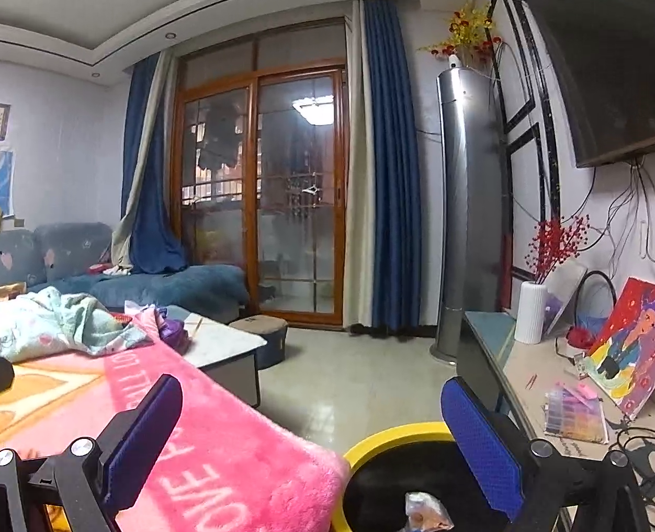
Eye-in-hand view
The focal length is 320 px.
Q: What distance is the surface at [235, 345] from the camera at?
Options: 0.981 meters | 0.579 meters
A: 0.981 meters
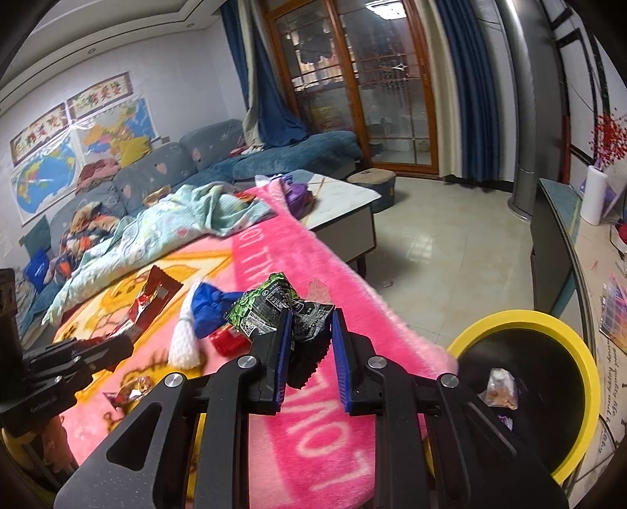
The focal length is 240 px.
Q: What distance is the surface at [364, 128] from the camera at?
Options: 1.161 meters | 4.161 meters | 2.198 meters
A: 2.198 meters
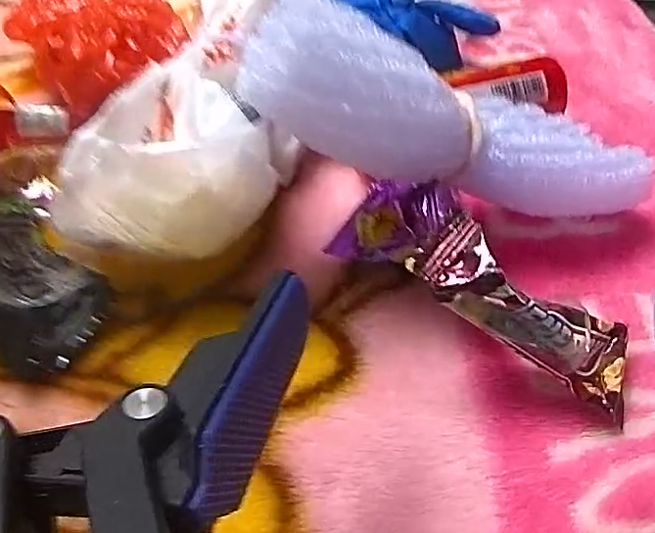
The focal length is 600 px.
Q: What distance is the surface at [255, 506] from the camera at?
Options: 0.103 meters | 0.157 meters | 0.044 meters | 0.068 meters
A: 0.157 meters
